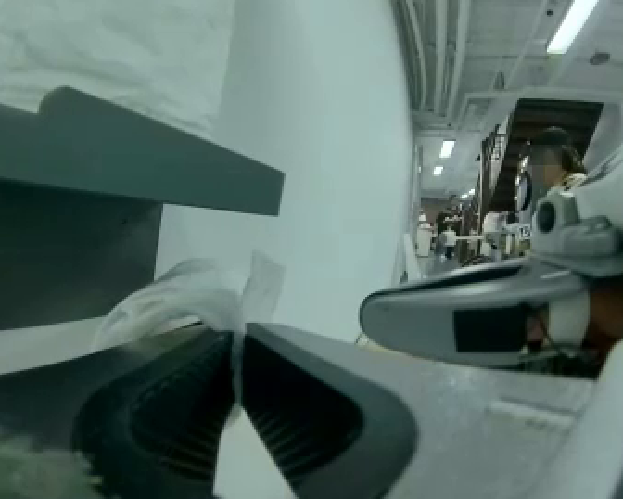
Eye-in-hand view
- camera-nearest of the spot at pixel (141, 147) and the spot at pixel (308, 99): The spot at pixel (141, 147).
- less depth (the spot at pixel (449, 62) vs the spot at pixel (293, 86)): The spot at pixel (293, 86).
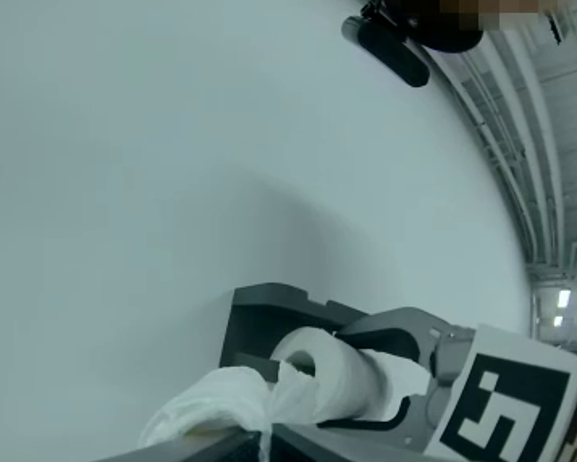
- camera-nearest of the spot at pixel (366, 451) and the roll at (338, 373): The spot at pixel (366, 451).
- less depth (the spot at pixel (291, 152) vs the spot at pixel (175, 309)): The spot at pixel (175, 309).
